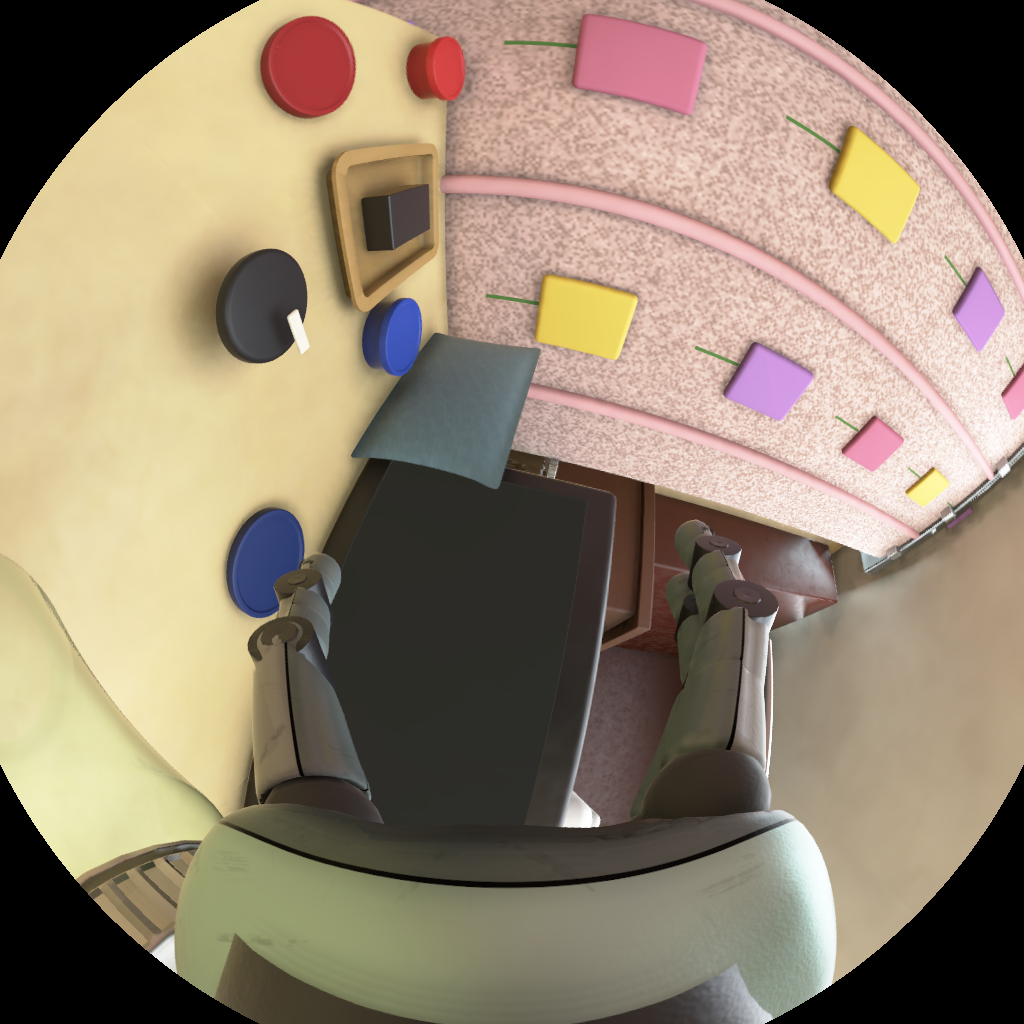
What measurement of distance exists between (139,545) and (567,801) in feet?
1.267

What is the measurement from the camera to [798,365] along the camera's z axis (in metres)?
0.413

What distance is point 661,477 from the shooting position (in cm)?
77.3

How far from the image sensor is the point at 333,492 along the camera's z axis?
0.350m

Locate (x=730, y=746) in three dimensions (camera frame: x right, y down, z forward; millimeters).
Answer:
(30, 32, 33)

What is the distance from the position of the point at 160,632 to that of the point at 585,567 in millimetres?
384

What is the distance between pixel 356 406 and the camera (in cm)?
35.2

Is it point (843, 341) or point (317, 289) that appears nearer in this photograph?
point (317, 289)

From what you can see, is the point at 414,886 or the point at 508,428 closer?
the point at 414,886

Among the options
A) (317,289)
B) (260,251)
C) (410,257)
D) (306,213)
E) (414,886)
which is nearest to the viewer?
(414,886)

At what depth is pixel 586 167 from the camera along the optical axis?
0.280 m

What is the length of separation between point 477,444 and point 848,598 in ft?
5.544

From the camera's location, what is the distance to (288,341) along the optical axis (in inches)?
6.40

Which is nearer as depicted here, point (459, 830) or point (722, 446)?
point (459, 830)

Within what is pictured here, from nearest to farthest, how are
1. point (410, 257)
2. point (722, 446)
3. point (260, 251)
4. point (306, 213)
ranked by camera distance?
point (260, 251) → point (306, 213) → point (410, 257) → point (722, 446)

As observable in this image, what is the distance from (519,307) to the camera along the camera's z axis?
500mm

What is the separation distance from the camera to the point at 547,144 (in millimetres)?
259

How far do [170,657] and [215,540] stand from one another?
0.096 meters

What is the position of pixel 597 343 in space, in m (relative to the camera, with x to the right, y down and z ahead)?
(0.142, -0.279, 0.512)

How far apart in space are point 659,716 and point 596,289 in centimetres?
237.6

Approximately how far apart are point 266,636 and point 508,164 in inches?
21.67

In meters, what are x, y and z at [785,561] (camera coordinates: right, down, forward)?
(1.057, 0.191, 1.028)

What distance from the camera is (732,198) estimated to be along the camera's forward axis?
25.0 centimetres
